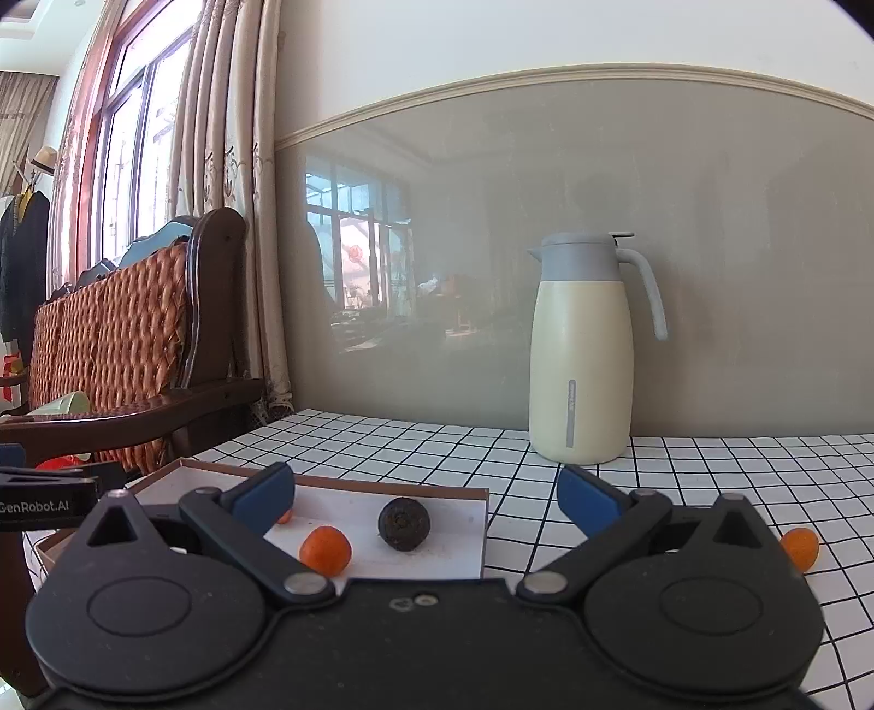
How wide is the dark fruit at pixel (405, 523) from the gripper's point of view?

Roughly 4.3 cm.

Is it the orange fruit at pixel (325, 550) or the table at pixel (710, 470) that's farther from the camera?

The table is more distant.

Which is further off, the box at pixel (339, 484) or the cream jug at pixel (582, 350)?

The cream jug, it's more distant.

